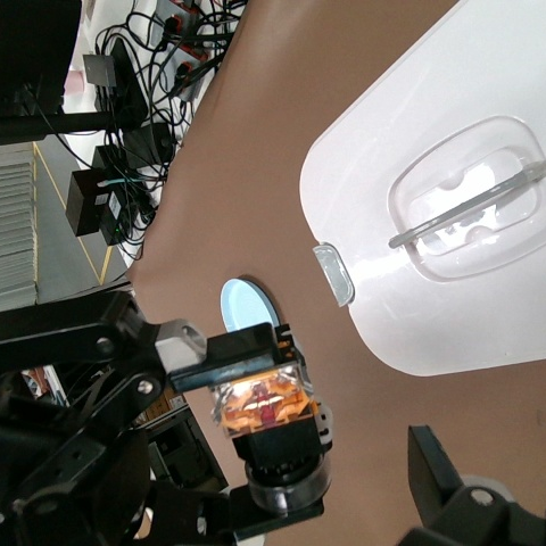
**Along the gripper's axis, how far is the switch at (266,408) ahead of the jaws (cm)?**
1.4 cm

